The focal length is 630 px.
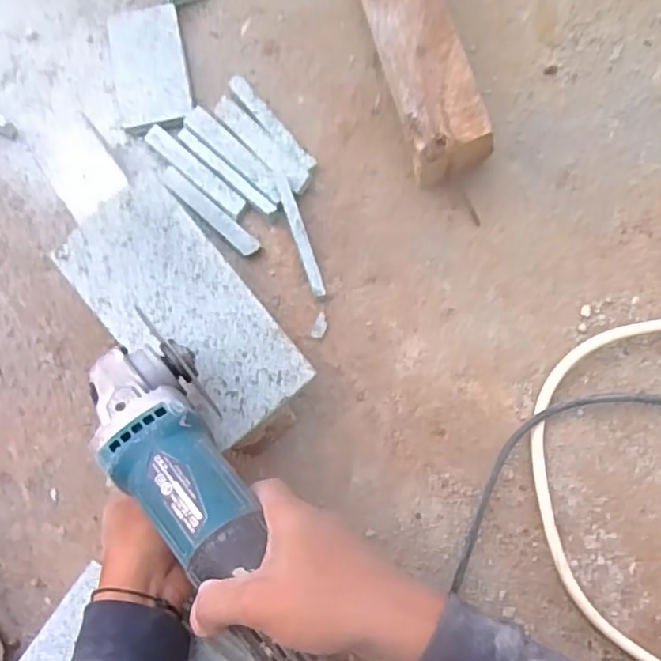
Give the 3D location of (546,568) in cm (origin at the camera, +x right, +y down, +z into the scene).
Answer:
(16.5, 18.1, 44.8)

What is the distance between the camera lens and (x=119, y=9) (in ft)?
2.020

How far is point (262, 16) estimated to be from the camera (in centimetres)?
60.1

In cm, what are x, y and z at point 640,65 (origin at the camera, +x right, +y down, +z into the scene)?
(24.4, -19.7, 54.9)

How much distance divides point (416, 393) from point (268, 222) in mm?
183

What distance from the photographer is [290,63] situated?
586 millimetres

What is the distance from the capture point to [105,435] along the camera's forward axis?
14.44 inches

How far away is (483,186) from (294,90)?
0.579ft

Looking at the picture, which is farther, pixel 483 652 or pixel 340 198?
pixel 340 198

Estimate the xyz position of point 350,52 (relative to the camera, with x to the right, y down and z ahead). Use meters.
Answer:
(0.018, -0.215, 0.582)

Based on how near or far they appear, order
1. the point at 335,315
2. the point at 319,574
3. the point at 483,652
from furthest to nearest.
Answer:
the point at 335,315 > the point at 319,574 > the point at 483,652

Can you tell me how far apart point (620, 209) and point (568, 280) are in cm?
6.8

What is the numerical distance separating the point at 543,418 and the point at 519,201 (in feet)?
0.574

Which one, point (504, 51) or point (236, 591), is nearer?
point (236, 591)

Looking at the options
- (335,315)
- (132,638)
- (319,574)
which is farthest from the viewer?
(335,315)

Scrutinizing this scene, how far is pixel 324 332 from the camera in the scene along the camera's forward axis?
51.5 centimetres

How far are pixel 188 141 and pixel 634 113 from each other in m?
0.351

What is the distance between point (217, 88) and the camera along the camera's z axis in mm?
583

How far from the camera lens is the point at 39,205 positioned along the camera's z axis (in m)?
0.574

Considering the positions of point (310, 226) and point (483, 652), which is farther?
point (310, 226)

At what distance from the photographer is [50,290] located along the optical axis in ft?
1.827

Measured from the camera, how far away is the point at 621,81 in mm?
547

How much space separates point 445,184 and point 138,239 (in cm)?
23.9
